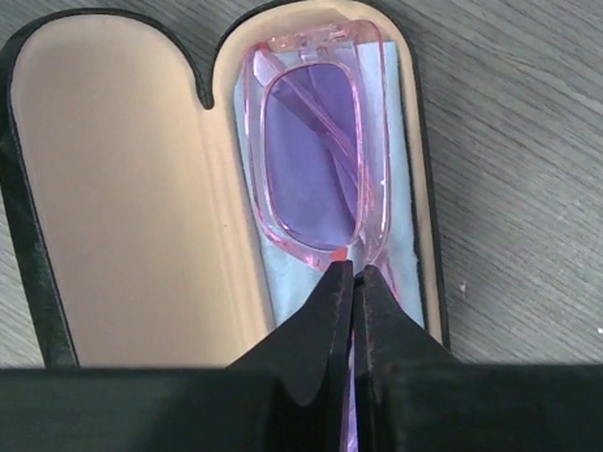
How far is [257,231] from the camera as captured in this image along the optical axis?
0.180 m

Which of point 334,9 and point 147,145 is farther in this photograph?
point 147,145

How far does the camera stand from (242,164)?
0.176 m

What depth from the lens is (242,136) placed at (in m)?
0.171

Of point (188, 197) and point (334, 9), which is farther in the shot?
point (188, 197)

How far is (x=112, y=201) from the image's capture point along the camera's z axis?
180mm

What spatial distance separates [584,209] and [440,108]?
5.3 cm

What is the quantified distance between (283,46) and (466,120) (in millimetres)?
58

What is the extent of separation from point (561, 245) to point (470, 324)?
3.9cm

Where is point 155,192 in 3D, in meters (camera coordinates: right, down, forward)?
(-0.046, -0.011, 0.185)

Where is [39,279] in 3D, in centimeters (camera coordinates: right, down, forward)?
(-7.2, 1.5, 16.6)

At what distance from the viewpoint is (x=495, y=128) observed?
6.36 inches

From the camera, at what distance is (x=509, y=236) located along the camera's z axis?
0.554ft

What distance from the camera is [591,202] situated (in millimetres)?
159

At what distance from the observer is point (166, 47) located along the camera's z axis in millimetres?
176

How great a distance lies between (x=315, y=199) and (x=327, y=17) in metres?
0.051

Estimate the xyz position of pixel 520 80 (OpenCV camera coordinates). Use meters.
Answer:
(0.063, -0.042, 0.156)

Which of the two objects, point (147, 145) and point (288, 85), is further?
point (147, 145)

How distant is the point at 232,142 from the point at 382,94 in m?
0.050

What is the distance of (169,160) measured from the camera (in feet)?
0.604

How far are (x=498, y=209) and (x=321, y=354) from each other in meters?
0.102
